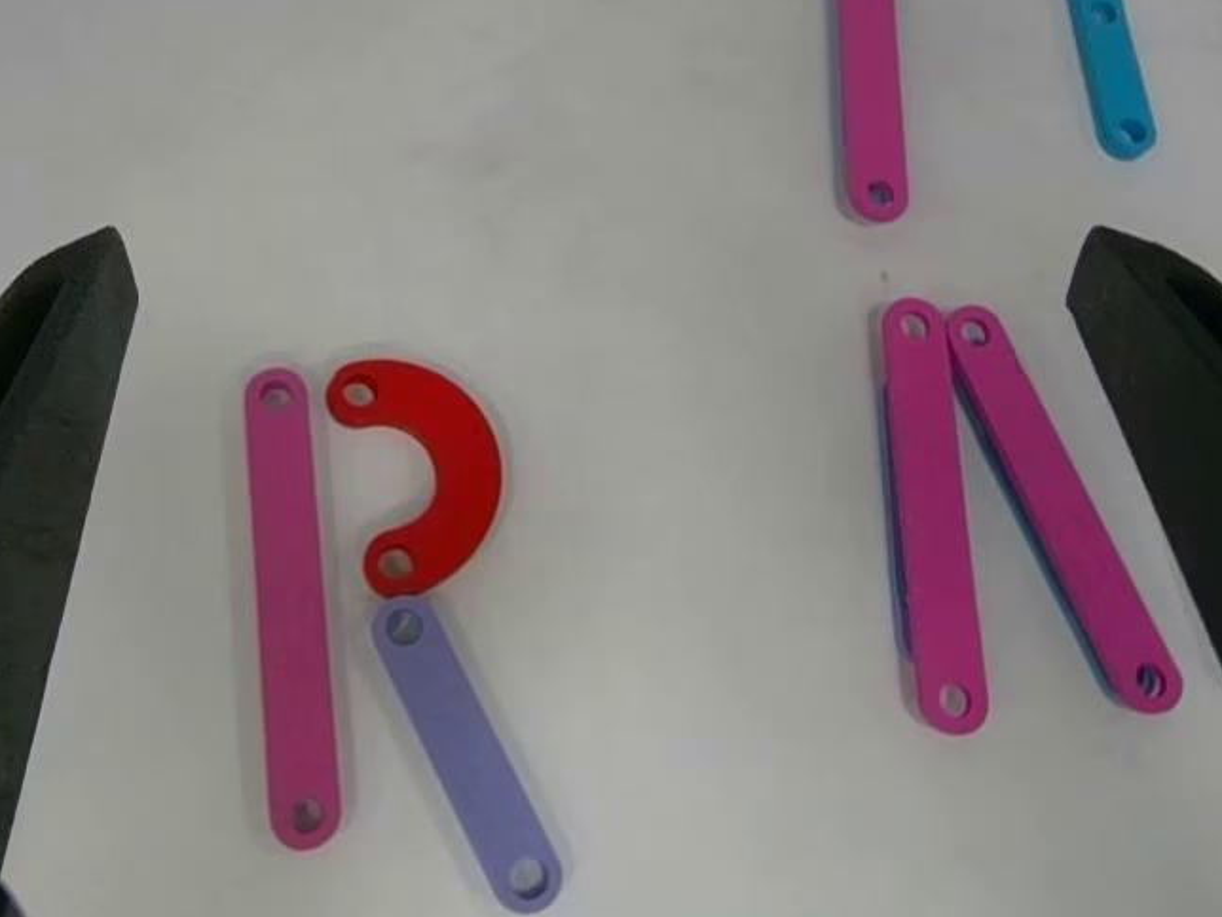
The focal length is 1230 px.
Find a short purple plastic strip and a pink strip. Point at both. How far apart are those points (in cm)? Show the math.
Short purple plastic strip: pixel (424, 667), depth ~ 32.8 cm
Pink strip: pixel (296, 682), depth ~ 32.1 cm
Gap in the image plane ~ 3.3 cm
Depth gap = 32.8 - 32.1 = 0.7 cm
Straight-line distance = sqrt(gap in the image plane**2 + depth gap**2) = sqrt(3.3**2 + 0.7**2) = 3.4 cm
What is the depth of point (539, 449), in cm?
36.2
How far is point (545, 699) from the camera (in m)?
0.33
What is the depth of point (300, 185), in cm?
38.7
